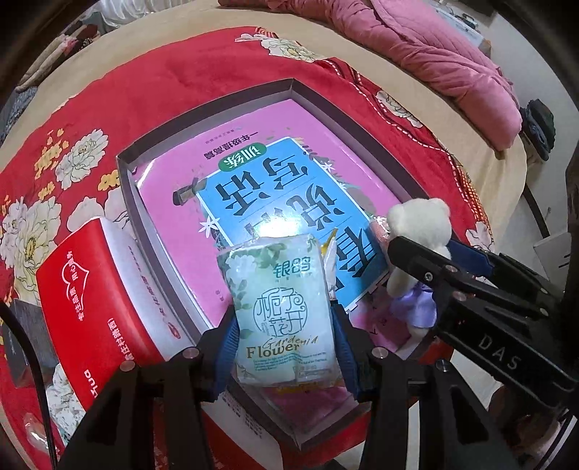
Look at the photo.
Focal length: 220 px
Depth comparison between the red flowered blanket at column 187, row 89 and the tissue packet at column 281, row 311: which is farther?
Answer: the red flowered blanket
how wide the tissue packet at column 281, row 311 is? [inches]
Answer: 1.7 in
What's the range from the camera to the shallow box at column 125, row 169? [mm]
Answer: 161 mm
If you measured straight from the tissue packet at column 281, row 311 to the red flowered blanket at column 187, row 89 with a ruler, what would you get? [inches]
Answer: 12.8 in
